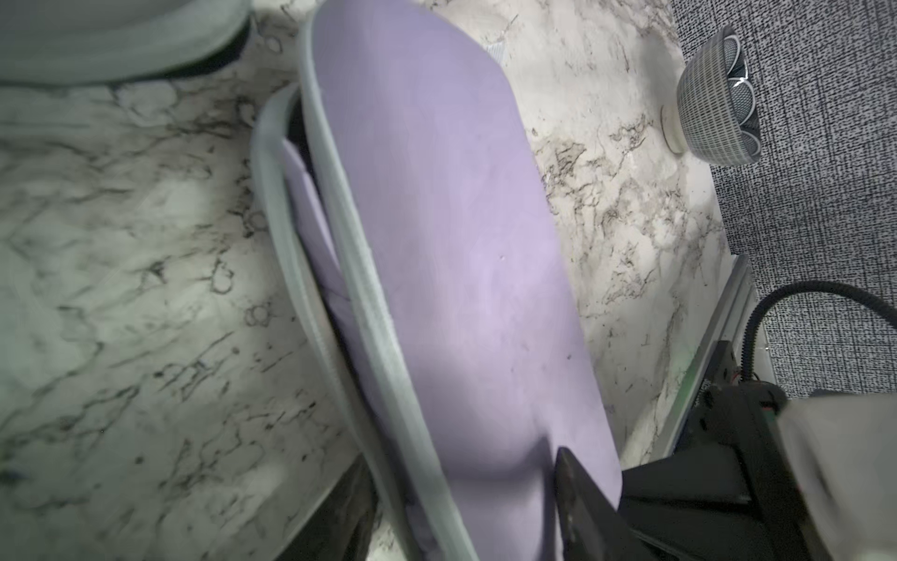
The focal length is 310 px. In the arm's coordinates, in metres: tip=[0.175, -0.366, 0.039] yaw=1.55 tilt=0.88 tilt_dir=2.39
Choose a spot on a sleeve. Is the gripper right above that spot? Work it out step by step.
Sleeve: at (437, 219)
Going straight down, the gripper lands at: (458, 463)
Offset right in the image ~ -0.022 m
Offset up in the image ~ 0.062 m
Image right, in the arm's axes = (cos(yaw), sin(yaw)) = (cos(1.55), sin(1.55)) = (0.021, 1.000)
Image up, in the arm's axes = (-sin(yaw), cos(yaw)) = (-1.000, 0.021)
Move = offset right * image right + offset up * image up = -0.022 * (0.021, 1.000) + 0.062 * (-1.000, 0.021) = (-0.062, -0.021) m
New position = tip + move = (0.175, -0.366) + (-0.062, -0.021) = (0.113, -0.387) m
Length of the move = sqrt((-0.062)**2 + (-0.021)**2) = 0.065 m
Lined up (within 0.02 m)? 0.065 >= 0.02, so no
